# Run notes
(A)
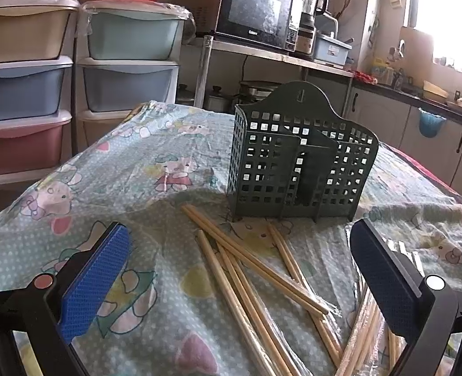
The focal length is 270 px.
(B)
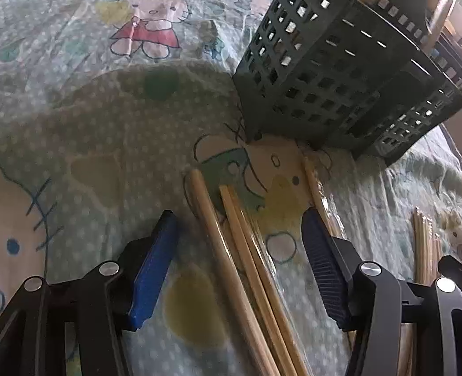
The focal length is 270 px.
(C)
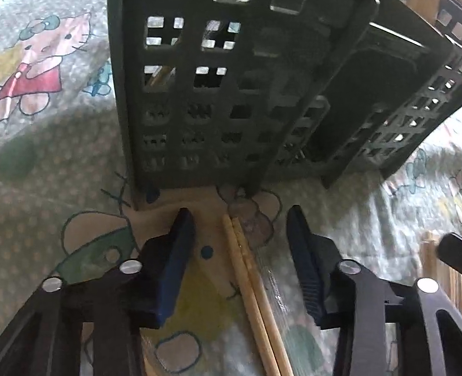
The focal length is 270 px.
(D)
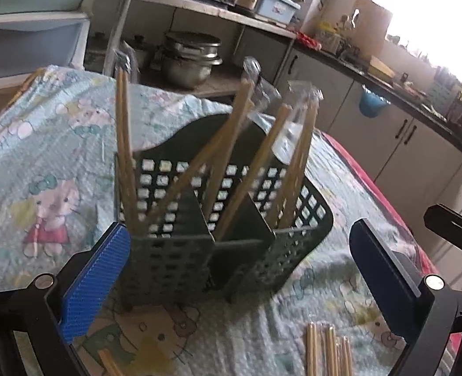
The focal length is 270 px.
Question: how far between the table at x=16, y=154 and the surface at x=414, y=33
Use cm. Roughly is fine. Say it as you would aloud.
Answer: Two hundred twenty-eight centimetres

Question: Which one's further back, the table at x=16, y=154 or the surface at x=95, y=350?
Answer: The table at x=16, y=154

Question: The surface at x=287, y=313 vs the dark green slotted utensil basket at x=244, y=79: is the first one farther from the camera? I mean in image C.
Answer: Yes

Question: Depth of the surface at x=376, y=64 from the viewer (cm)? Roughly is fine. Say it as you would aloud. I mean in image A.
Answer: One hundred seventy-six centimetres

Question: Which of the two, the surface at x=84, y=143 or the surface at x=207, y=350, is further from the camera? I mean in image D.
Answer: The surface at x=84, y=143

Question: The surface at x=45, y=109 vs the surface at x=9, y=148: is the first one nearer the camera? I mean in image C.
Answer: No

